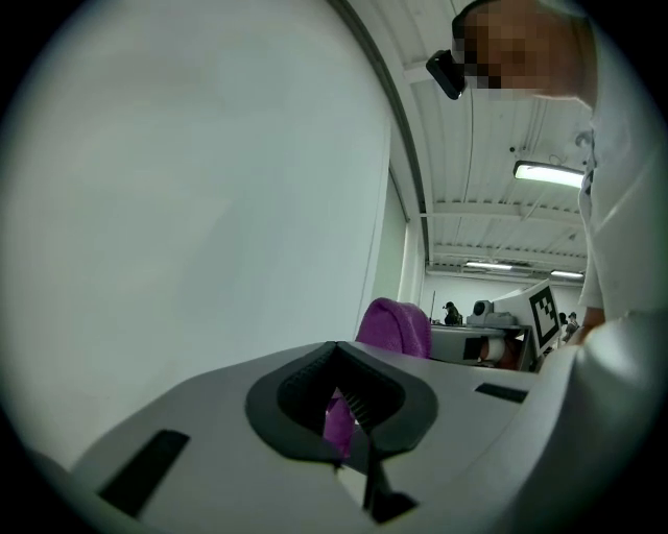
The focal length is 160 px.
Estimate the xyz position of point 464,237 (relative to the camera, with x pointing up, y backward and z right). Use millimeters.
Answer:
(641, -2797, 2808)

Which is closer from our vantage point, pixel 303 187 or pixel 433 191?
pixel 303 187

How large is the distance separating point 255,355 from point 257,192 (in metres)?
0.28

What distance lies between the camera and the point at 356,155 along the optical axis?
488 millimetres

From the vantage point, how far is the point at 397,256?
5.934 feet

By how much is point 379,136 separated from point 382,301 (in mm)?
922

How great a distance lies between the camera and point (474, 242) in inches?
112.02

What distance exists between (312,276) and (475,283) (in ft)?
17.58

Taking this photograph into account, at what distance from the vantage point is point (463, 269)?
3.85 metres

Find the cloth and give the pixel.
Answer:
(337,421)

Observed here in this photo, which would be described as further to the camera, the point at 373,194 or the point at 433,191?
the point at 433,191

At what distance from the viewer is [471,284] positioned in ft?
12.30

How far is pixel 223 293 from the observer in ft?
0.65

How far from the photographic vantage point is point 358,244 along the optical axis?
1.735 ft

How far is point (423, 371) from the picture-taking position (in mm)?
64

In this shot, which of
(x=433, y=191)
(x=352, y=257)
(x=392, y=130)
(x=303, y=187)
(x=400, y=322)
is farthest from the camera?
(x=433, y=191)

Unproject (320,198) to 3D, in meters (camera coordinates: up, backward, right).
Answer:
(0.163, -0.357, -0.032)

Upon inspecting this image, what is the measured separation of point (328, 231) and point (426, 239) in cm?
345.7
